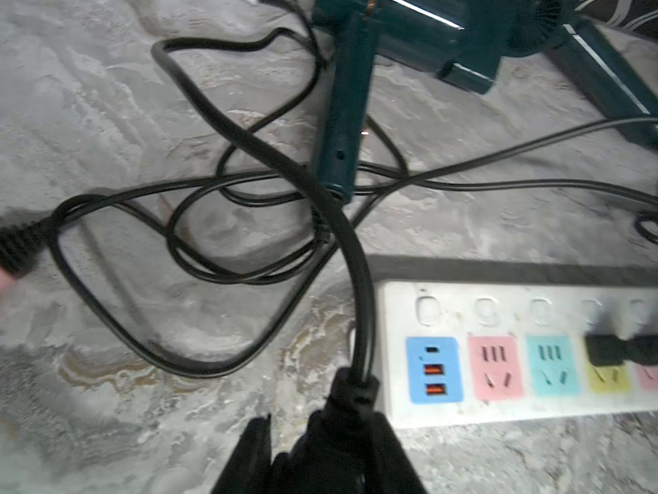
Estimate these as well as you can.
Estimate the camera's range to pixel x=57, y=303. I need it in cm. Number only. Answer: 18.1
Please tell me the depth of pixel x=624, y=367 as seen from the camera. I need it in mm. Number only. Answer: 227
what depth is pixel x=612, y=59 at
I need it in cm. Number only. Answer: 30.2
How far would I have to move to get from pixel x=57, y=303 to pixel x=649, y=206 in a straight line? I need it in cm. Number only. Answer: 46.9
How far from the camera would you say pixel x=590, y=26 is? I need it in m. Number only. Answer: 0.304
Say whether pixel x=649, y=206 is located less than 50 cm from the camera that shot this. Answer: yep
